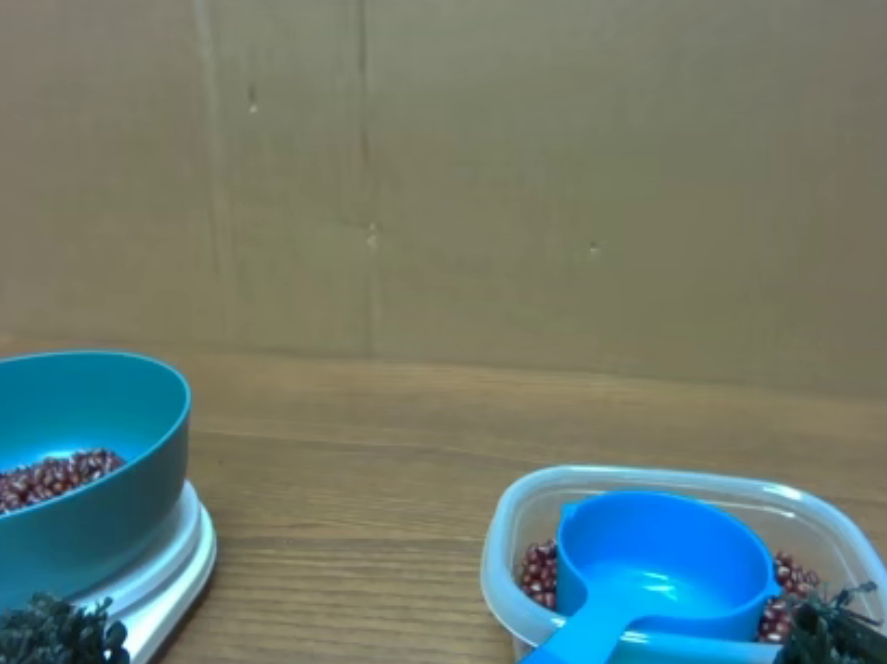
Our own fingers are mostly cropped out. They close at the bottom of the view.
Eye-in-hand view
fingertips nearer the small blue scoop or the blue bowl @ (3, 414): the small blue scoop
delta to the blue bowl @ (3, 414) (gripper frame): left 9.9 inches; down 4.3 inches; forward 10.8 inches
